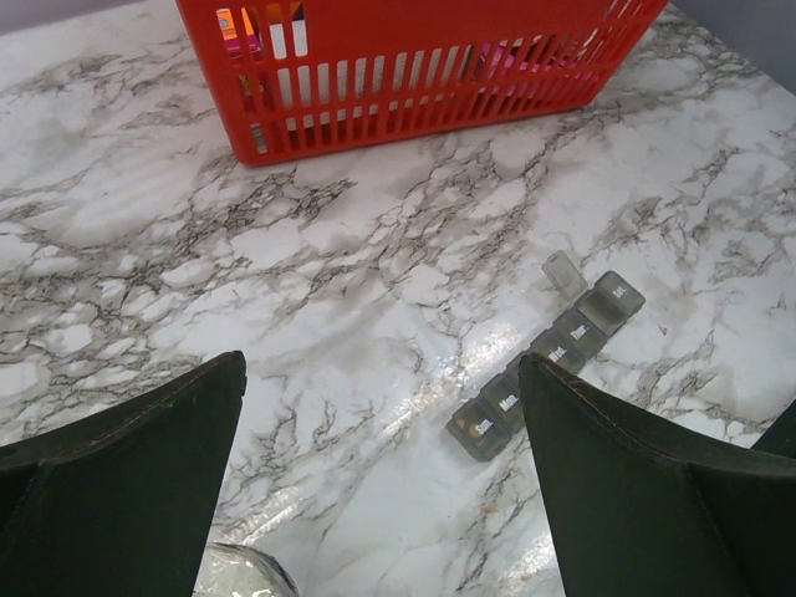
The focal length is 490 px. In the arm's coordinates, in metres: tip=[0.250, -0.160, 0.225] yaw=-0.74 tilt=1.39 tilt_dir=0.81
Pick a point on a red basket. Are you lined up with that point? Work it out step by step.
Red basket: pixel (311, 77)
Spot straight below the gripper: (356, 483)
Gap right in the picture ≈ -0.049 m
Gap up in the picture ≈ 0.266 m
Picture right, in the arm's axes = (cos(yaw), sin(yaw)) = (cos(-0.74), sin(-0.74)) = (0.738, -0.674)
Picture up, in the arm's axes = (-sin(yaw), cos(yaw)) = (0.674, 0.738)
Move = gap right × picture right + gap up × picture up = -0.049 × (0.738, -0.674) + 0.266 × (0.674, 0.738) = (0.143, 0.229) m
New position = tip + move = (0.250, -0.160) + (0.143, 0.229) = (0.393, 0.069) m
Length of the move = √(0.143² + 0.229²) = 0.270 m
Lined up (within 0.02 m)? 0.270 ≥ 0.02, so no
